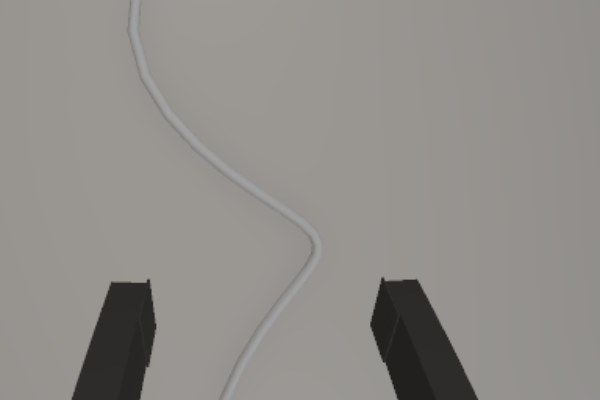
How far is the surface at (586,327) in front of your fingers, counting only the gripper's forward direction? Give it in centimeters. 5.6
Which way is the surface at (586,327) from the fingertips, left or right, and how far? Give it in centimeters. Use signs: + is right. 22.2
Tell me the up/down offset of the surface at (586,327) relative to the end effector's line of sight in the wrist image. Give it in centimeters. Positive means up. -9.4
